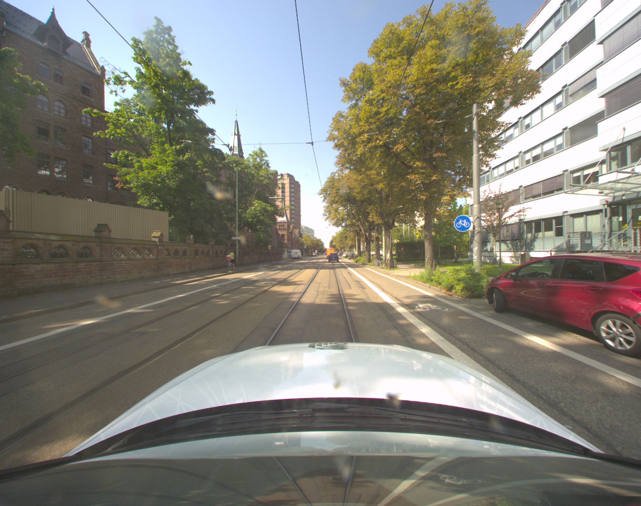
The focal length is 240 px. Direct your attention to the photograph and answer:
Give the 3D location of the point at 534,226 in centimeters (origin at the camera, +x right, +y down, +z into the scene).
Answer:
(1785, -212, 2042)

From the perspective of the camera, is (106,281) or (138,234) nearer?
(106,281)

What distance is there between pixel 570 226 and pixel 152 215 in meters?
30.1

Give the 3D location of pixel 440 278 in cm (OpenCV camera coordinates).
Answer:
(489, 114, 1018)

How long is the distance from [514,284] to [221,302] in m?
8.00

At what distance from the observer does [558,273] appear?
4.62 m

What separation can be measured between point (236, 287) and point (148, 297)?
3170 mm

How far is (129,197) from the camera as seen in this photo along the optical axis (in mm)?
34217

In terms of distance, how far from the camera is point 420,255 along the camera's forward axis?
34.9 metres

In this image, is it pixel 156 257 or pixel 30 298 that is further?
pixel 156 257

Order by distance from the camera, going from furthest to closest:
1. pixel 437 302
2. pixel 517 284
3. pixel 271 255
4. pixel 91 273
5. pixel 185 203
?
pixel 271 255
pixel 185 203
pixel 91 273
pixel 437 302
pixel 517 284

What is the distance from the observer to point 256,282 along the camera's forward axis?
42.0 feet

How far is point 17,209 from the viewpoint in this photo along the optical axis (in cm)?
1158

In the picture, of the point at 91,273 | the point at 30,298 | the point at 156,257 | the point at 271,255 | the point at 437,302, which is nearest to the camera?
the point at 437,302

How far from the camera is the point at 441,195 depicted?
11.9 meters

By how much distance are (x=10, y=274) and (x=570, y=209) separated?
2985 cm

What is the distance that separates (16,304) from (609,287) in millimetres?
14428

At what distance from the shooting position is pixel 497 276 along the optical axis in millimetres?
6347

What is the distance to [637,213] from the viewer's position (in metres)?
13.3

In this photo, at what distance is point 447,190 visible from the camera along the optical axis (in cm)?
1023

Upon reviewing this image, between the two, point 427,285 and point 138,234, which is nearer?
point 427,285

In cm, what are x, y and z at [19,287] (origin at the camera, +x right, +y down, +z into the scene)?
(-1051, 123, 825)

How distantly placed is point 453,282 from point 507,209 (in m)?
15.5
